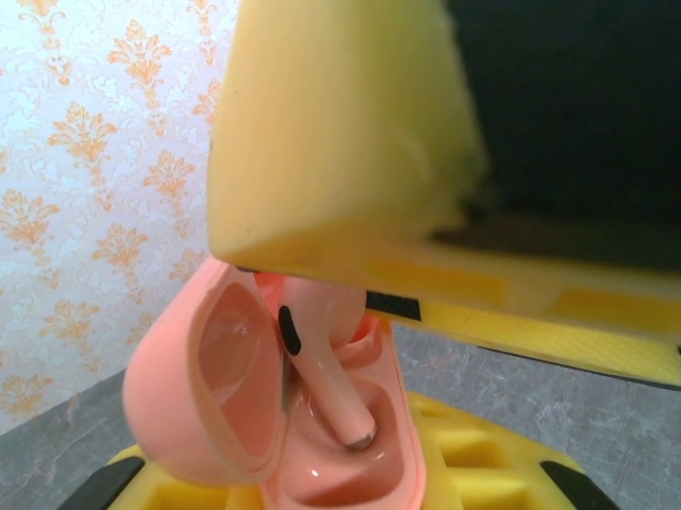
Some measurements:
- the spot at x=328, y=308 depth estimate (inches): 3.2
- direct distance the spot at x=328, y=308–the spot at x=40, y=251 (inches): 17.0
- depth excess of the spot at x=434, y=355 over the spot at x=512, y=412 (inches): 2.8
